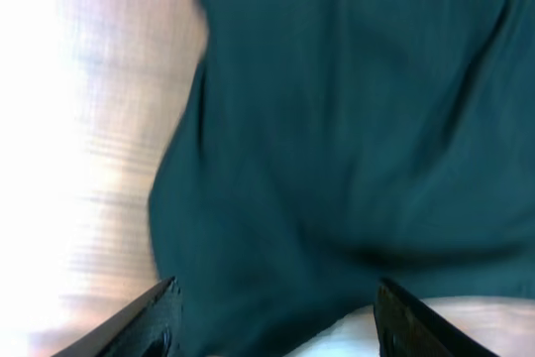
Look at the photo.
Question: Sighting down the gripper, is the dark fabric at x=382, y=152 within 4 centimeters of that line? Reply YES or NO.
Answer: NO

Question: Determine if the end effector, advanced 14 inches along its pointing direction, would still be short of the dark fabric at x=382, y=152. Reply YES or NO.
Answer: NO

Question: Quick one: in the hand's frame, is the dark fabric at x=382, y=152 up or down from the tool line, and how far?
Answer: down 2.3 centimeters

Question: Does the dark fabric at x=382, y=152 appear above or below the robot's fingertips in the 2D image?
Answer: above

